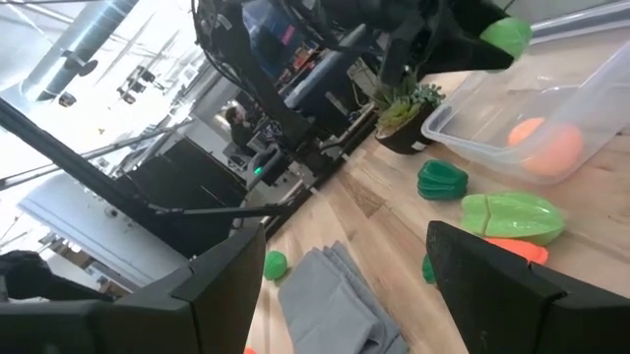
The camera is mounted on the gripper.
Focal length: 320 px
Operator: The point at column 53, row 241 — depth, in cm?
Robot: Estimated at 349 cm.
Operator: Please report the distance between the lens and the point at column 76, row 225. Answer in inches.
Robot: About 135 in from the camera.
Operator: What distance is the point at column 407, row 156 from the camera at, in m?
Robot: 0.53 m or so.
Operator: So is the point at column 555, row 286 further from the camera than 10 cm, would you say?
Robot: nope
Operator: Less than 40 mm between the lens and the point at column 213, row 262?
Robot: nope
